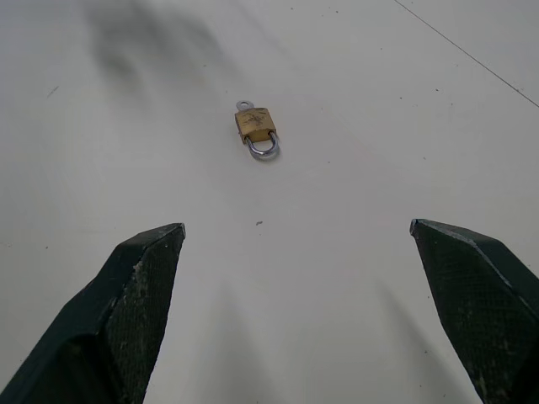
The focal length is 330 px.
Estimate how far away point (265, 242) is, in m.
0.184
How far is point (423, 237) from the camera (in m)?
0.096
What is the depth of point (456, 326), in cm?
7.8
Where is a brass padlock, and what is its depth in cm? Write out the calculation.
Location: (255, 124)
Endpoints: (240, 134), (274, 123)
Size in the image = √((274 - 240)² + (134 - 123)²) = 36 px
Physical size ≈ 2.3 cm
Depth = focal length · physical size / size in the image = 330 · 2.3 / 36 = 21.1 cm
